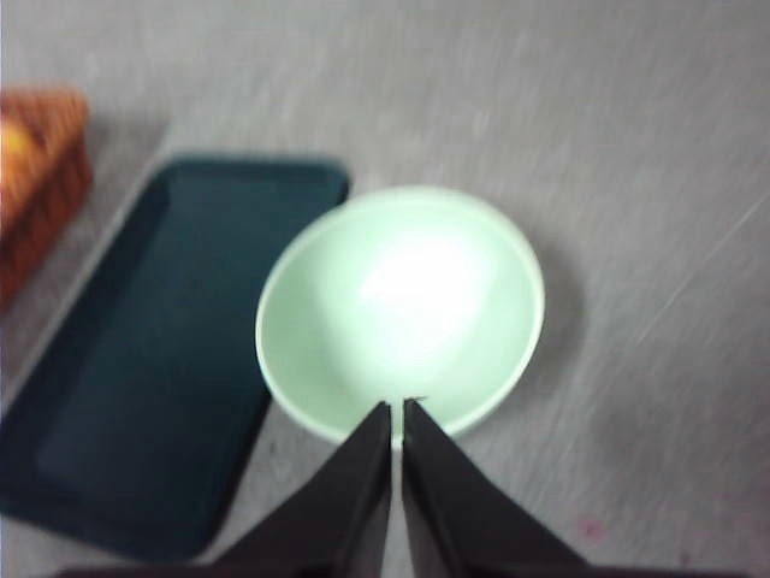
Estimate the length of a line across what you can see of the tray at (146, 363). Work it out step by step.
True span ≈ 26.1 cm
Edges: (87, 542), (230, 158)
Span in the image = √((230 - 87)² + (542 - 158)²) = 410 px
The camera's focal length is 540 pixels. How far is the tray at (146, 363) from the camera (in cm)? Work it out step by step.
Depth = focal length × true span / span in the image = 540 × 26.1 / 410 = 34.4 cm
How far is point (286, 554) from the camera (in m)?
0.069
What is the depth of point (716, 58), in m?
0.358
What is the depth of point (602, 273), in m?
0.296
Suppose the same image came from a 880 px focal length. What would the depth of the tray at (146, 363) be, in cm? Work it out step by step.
Depth = focal length × true span / span in the image = 880 × 26.1 / 410 = 56.0 cm
